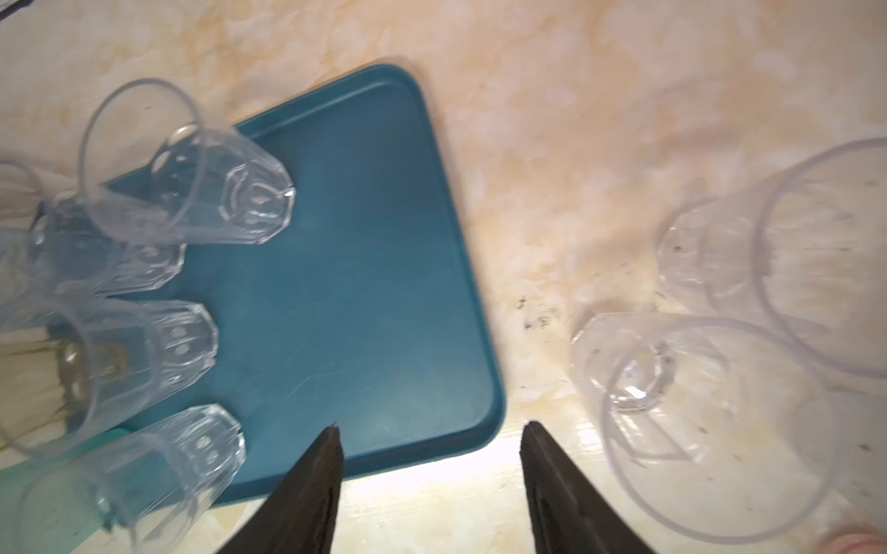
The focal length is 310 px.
- With 20 cm more along my pointing direction, would I still be short of the dark teal tray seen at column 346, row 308? (Y/N)
- N
- distance left right from fingers to the dark teal tray?
- For the dark teal tray: 7.0 cm left.
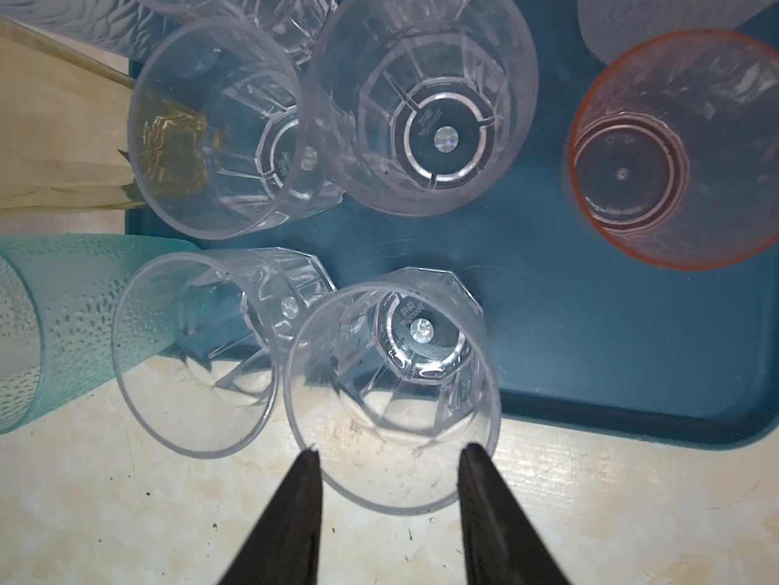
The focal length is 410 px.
- With 8 cm more along my pointing direction, would I still be short of the dark teal tray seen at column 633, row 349? (Y/N)
- Y
- distance left right from fingers to the dark teal tray?
- For the dark teal tray: 12.6 cm right.
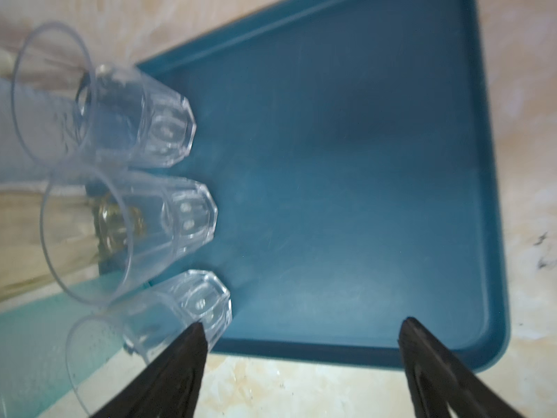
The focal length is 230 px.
- With 30 cm more along my pointing direction, would I still be short of the dark blue tray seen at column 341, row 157? (Y/N)
- N
- distance left right from fingers to the dark blue tray?
- For the dark blue tray: 2.8 cm right.
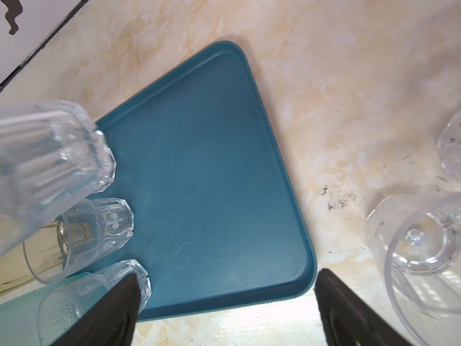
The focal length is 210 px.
- With 6.2 cm more along my pointing direction, would I still be short of the dark blue tray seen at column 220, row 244? (Y/N)
- Y
- distance left right from fingers to the dark blue tray?
- For the dark blue tray: 1.1 cm left.
